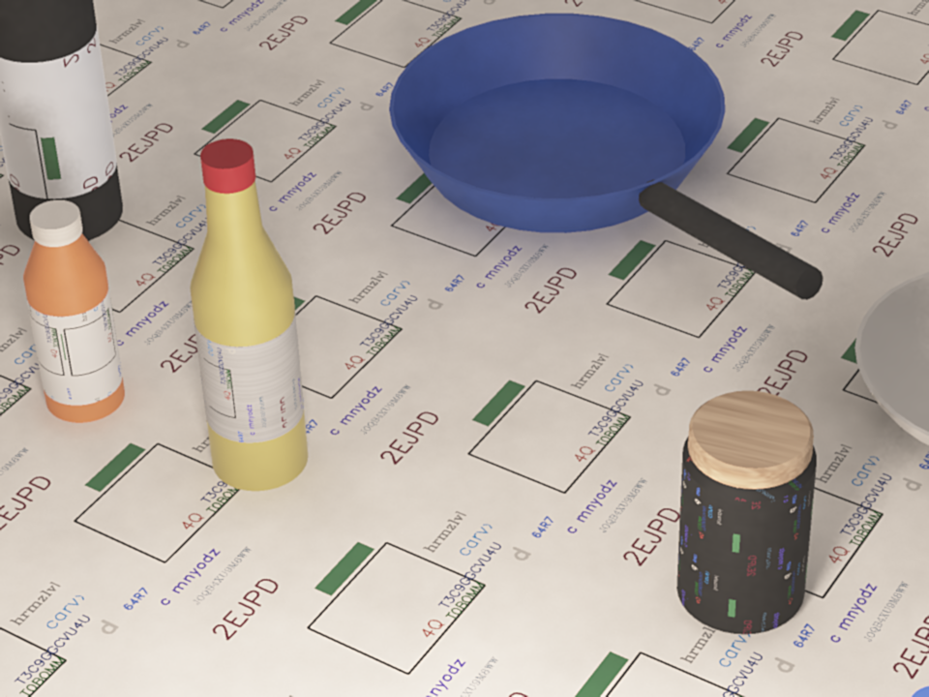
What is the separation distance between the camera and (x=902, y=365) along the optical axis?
151.9 centimetres

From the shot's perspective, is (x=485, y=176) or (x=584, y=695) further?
(x=485, y=176)

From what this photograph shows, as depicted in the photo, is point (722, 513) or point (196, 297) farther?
point (196, 297)

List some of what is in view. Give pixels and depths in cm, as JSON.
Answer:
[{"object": "jar", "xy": [745, 512], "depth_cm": 129.3}, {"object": "pan", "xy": [575, 132], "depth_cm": 174.6}]

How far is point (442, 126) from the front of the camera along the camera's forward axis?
1757mm

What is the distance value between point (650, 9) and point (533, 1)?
0.093 metres

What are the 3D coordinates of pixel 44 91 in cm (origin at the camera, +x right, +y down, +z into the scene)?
(-27.8, -17.0, 158.2)

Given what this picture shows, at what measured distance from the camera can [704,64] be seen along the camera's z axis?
5.698 feet

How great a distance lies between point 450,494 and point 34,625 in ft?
0.861

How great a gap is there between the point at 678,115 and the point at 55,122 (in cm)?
45.7

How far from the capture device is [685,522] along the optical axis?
4.366ft

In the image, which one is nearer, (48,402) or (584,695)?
(584,695)

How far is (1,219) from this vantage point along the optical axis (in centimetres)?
168.9

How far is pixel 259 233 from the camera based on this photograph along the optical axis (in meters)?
1.369

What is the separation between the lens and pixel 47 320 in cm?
146.7

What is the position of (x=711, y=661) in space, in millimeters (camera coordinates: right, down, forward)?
(139, 177, 1346)

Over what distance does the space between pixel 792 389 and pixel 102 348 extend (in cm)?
43.8

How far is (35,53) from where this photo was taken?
1.563 meters
